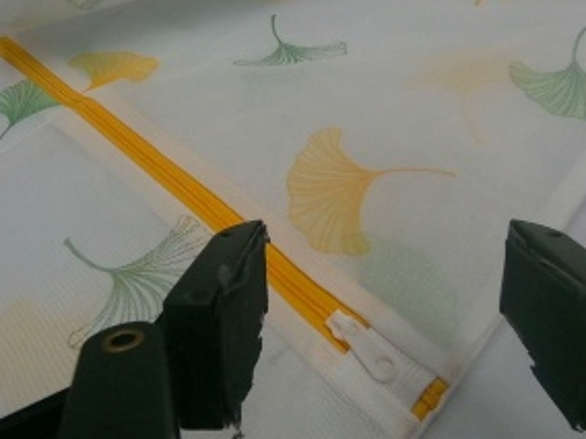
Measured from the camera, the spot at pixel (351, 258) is 149 mm away.
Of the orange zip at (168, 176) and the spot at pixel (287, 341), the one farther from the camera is the orange zip at (168, 176).
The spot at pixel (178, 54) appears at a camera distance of 240 mm.
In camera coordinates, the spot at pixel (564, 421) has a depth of 111 mm.
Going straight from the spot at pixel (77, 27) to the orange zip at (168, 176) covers 145 mm.
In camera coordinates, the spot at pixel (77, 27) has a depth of 272 mm.
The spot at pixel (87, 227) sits 178 mm from the camera.
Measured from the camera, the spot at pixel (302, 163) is 178 mm away.
